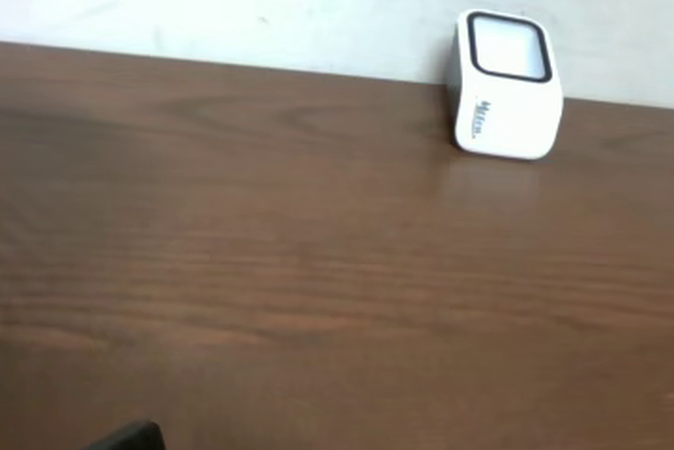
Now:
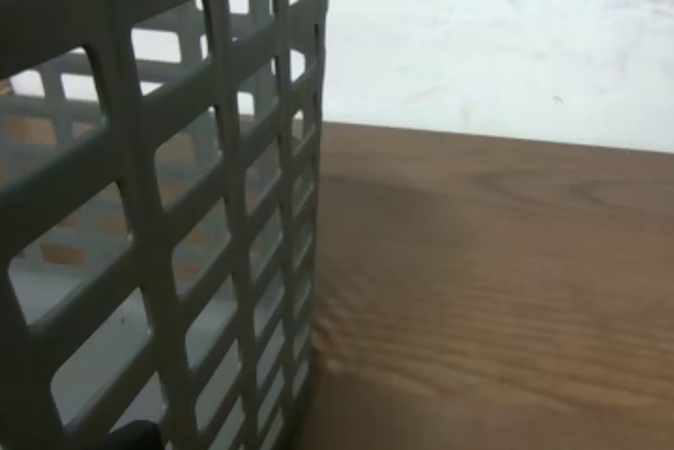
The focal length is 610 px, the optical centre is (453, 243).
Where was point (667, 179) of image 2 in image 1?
[379, 105]
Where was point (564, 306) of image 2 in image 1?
[264, 237]
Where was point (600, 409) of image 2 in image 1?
[296, 337]
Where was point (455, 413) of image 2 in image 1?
[133, 363]
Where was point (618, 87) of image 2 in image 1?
[326, 9]
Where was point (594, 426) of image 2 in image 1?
[289, 354]
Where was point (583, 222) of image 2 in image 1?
[290, 150]
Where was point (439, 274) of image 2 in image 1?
[119, 214]
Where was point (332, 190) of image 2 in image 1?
out of view
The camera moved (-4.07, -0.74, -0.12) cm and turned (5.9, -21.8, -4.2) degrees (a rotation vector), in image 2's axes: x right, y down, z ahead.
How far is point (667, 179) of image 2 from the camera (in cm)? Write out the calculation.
Same point in image 1: (379, 105)
Lens distortion: small
With the camera's turn undone = (379, 105) rotated by (-5.9, 21.8, 4.2) degrees = (623, 171)
Parallax in x = 623 - 667 = -44 px
Pixels from centre = 623 - 453 = 170 px
Depth = (focal length * move right - pixels from centre * move ahead) / parallax = (610 * (-4.07) - 170 * (-0.12)) / (-44) = (-2482.7 - (-20.4)) / (-44) = -2462.3 / (-44) = 56.0 cm
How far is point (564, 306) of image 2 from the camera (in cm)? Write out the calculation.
Same point in image 1: (264, 237)
Lens distortion: small
With the camera's turn undone = (264, 237) rotated by (-5.9, 21.8, 4.2) degrees = (500, 295)
Parallax in x = 500 - 564 = -64 px
Pixels from centre = 500 - 453 = 47 px
Depth = (focal length * move right - pixels from centre * move ahead) / parallax = (610 * (-4.07) - 47 * (-0.12)) / (-64) = (-2482.7 - (-5.64)) / (-64) = -2477.06 / (-64) = 38.7 cm
